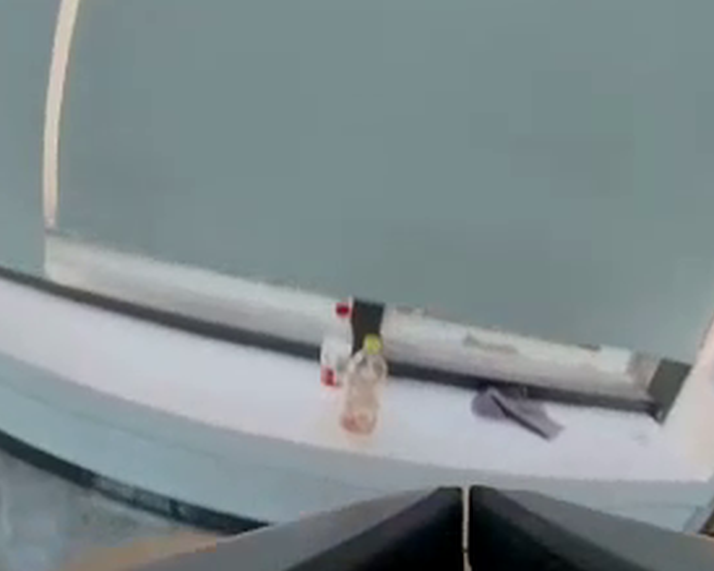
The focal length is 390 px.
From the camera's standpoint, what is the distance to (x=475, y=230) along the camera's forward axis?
90.3 centimetres

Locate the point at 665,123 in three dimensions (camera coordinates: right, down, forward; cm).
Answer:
(72.5, -41.4, 72.7)

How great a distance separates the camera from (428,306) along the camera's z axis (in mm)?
985

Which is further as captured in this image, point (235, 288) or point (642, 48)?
point (235, 288)

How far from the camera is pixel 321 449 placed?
2.957ft

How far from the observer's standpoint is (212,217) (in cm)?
99.8

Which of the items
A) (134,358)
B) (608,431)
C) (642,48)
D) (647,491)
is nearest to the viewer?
(642,48)

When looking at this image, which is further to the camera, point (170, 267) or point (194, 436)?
point (170, 267)

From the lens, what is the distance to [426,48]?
78.9 cm

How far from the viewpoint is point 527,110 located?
0.792m

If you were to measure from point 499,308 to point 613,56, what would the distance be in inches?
27.11

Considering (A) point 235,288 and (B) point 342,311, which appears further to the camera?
(A) point 235,288

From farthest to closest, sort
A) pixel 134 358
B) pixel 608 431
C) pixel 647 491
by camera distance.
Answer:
pixel 134 358
pixel 608 431
pixel 647 491

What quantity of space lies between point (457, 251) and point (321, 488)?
672 millimetres

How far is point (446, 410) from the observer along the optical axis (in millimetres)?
1072

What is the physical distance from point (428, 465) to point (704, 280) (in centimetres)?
92.0

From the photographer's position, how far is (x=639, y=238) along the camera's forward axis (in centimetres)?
82.7

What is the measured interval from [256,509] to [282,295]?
598 millimetres

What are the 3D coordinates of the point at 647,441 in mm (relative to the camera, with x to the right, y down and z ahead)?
(877, 499, 946)

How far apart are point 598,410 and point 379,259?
0.882 m

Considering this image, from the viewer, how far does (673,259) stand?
2.701 feet

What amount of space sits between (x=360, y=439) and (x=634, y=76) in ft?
3.601

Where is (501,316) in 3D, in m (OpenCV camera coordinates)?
(0.368, 0.081, 0.962)
